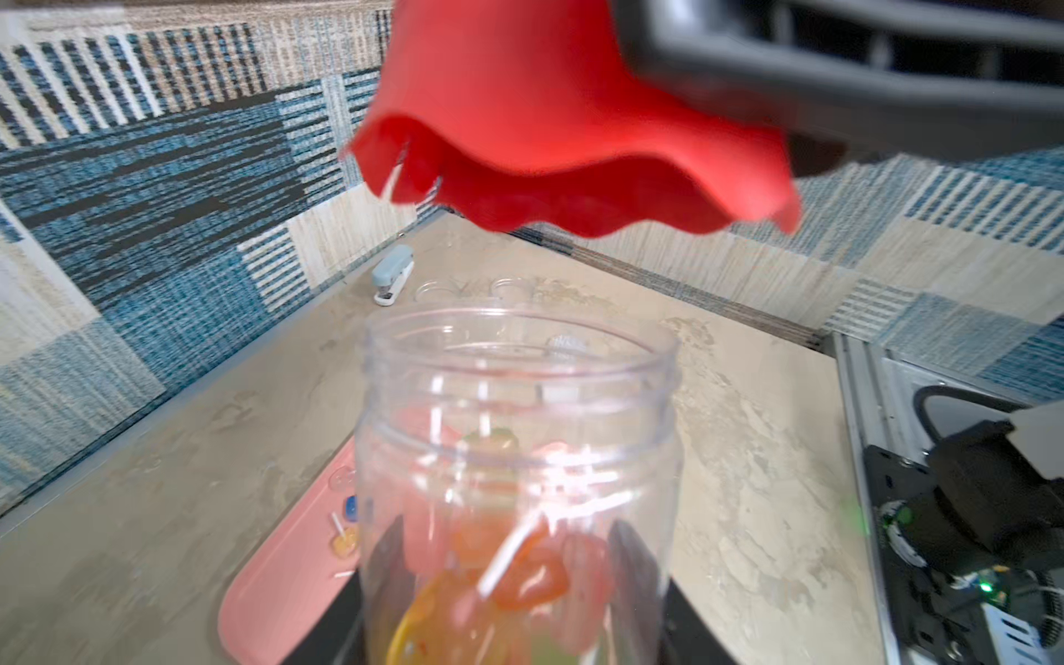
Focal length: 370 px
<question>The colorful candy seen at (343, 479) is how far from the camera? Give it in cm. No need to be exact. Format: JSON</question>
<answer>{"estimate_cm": 38}</answer>
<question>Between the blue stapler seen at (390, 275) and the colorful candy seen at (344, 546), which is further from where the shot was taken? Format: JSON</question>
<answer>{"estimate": "blue stapler"}</answer>
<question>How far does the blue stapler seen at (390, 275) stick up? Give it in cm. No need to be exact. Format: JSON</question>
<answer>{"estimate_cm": 5}</answer>
